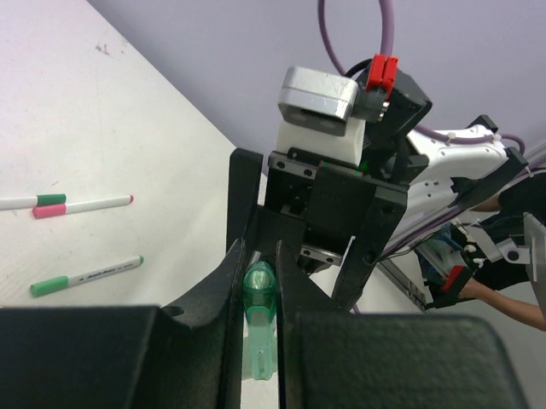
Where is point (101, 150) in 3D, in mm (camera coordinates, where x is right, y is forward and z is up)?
(-256, 479, 82)

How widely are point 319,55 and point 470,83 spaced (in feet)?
0.980

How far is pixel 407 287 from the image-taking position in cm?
100.9

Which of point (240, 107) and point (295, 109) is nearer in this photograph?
point (295, 109)

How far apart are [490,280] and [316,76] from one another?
1.691 metres

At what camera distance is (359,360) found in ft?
0.108

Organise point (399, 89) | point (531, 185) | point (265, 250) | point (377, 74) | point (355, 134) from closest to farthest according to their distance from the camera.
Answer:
point (377, 74), point (355, 134), point (399, 89), point (265, 250), point (531, 185)

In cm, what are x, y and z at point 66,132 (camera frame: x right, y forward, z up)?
(-29.1, 45.2, 10.2)

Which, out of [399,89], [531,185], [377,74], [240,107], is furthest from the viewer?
[531,185]

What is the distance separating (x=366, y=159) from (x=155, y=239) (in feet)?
0.995

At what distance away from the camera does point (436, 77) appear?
647 mm

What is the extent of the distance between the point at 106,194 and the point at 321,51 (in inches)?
19.41

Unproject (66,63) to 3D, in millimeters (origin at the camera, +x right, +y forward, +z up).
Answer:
(-340, 528, 231)

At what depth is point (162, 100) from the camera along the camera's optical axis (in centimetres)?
66.1

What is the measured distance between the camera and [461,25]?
1.947 feet

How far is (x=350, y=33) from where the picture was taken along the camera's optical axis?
0.642 meters

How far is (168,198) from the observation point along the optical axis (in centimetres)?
52.0

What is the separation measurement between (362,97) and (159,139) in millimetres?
481

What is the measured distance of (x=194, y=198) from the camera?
0.563 meters

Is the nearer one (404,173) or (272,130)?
(404,173)

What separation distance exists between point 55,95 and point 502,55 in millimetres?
755

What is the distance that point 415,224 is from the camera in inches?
31.26

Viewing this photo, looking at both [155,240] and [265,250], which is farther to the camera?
[155,240]
